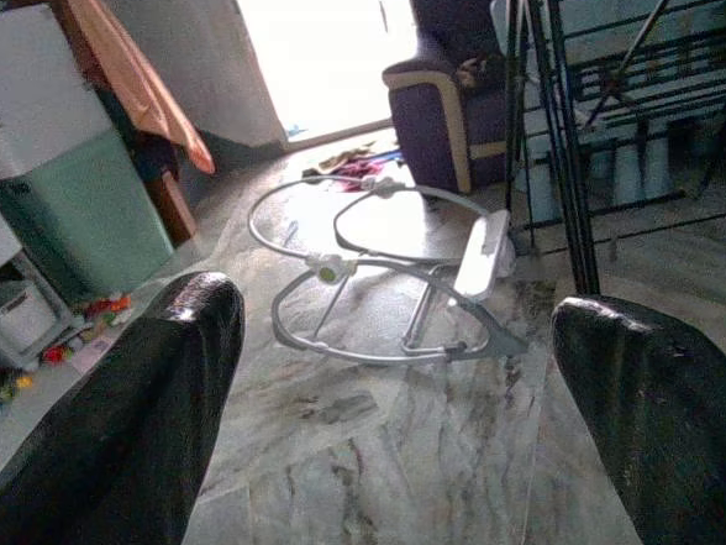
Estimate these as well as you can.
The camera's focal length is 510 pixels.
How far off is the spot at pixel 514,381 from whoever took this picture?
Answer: 107.4 cm
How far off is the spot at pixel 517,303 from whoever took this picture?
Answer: 127.2 cm
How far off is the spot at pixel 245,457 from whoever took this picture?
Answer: 108.4 cm
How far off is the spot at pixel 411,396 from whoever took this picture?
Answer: 111.2 cm
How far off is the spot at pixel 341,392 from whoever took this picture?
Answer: 117.1 cm
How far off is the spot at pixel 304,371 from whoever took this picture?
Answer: 126.2 cm
